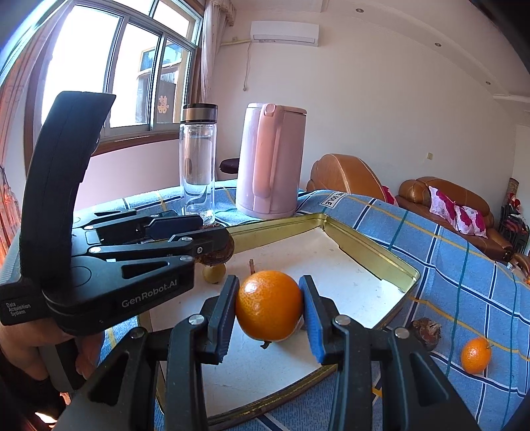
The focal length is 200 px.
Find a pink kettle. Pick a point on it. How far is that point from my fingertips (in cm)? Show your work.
Where the fingertips would meet: at (269, 284), depth ≈ 12.9 cm
Pink kettle: at (273, 129), depth ≈ 28.1 cm
Forward = object depth - fingertip depth = 28.1 - 12.9 = 15.2 cm
Right of the fingertips ≈ 0.8 cm
Down from the fingertips ≈ -18.5 cm
Straight-line distance = √(forward² + right² + down²) = √(15.2² + 0.8² + (-18.5)²) = 24.0 cm
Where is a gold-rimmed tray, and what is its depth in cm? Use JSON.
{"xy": [368, 283], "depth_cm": 24.3}
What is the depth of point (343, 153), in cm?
221.5
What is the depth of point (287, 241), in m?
0.313
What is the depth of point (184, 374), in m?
0.047
